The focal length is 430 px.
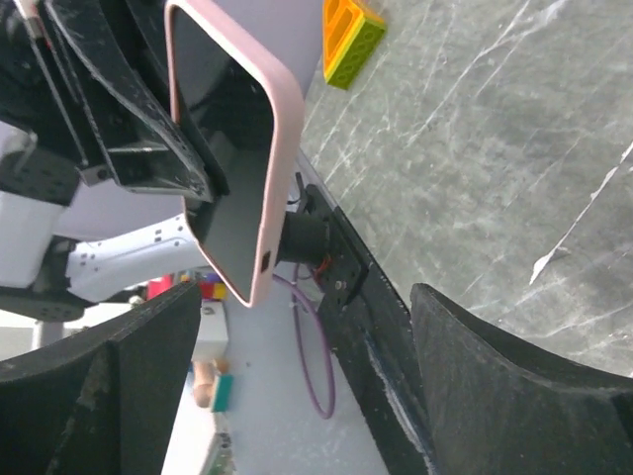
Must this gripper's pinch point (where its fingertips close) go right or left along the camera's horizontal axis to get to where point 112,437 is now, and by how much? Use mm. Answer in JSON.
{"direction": "left", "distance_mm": 37}

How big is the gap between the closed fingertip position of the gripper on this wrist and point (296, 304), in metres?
0.456

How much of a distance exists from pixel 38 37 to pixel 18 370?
0.205 metres

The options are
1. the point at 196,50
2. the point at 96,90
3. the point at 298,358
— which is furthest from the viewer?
the point at 298,358

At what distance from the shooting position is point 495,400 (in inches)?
2.90

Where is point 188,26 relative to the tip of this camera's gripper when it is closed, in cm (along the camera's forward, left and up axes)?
(0.6, 4.2, 9.5)

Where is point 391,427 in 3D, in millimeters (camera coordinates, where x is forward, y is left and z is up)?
(390, -68, -173)

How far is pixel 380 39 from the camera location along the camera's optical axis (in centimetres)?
50.7

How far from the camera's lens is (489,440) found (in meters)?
0.077

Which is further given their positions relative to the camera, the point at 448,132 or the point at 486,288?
the point at 448,132

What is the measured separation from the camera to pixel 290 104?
0.136 m

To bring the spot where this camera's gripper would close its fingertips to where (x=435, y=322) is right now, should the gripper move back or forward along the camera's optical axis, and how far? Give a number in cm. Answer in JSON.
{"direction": "back", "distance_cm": 3.7}

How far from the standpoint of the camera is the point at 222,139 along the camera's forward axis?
17.6cm

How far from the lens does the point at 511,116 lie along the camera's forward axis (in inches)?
12.69

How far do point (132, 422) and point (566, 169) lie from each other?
0.288 meters

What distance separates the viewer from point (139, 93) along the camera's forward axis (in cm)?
20.8

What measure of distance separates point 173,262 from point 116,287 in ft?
0.273

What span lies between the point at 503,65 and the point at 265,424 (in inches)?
22.34

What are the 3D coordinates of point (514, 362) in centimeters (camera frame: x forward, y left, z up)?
(7.9, -3.7, -2.3)

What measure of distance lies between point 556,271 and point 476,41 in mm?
214

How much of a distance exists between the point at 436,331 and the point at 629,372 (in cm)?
19.0

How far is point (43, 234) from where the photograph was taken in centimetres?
40.9

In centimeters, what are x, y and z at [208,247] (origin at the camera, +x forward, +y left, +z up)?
(25.6, 6.4, -0.6)

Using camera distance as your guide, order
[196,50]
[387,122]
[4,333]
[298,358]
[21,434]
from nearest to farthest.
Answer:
[21,434], [196,50], [387,122], [298,358], [4,333]

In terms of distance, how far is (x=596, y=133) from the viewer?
0.863 feet

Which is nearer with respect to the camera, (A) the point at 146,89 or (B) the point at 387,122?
(A) the point at 146,89

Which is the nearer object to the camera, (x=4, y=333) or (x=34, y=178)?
(x=34, y=178)
